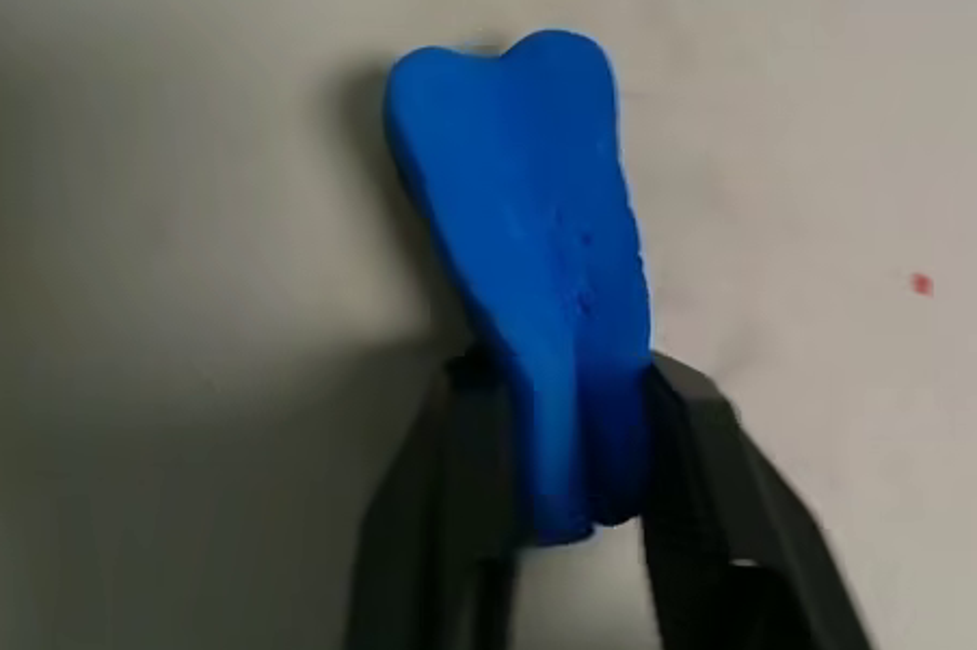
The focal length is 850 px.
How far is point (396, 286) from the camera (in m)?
0.145
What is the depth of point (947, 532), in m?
0.168
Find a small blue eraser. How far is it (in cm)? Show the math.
Position in the image: (524, 268)
Edges: (492, 54), (570, 541)
Size in the image = √((570 - 492)² + (541 - 54)²) = 493 px
Actual size ≈ 6.9 cm
Depth = focal length · actual size / size in the image = 850 · 6.9 / 493 = 11.9 cm
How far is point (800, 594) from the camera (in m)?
0.085
